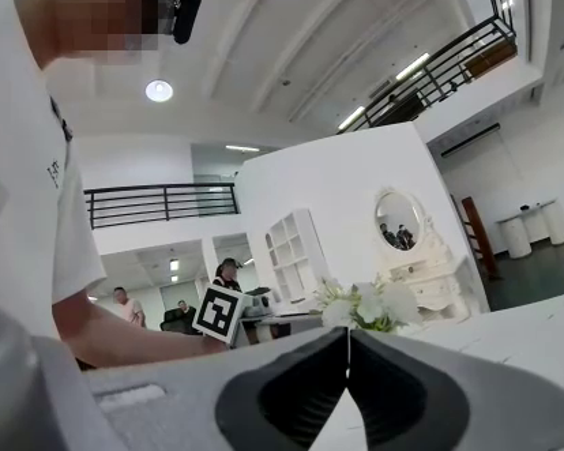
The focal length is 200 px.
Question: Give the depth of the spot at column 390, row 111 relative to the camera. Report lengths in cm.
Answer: 325.3 centimeters.

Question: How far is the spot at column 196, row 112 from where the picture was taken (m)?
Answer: 5.487 meters.

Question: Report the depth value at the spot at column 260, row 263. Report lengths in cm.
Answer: 418.1 centimeters.

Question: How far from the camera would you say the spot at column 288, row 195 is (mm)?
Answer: 3169 millimeters.

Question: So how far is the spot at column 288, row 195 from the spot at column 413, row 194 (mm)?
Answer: 1939 millimeters.

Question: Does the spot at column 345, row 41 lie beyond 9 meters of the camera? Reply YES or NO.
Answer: NO.

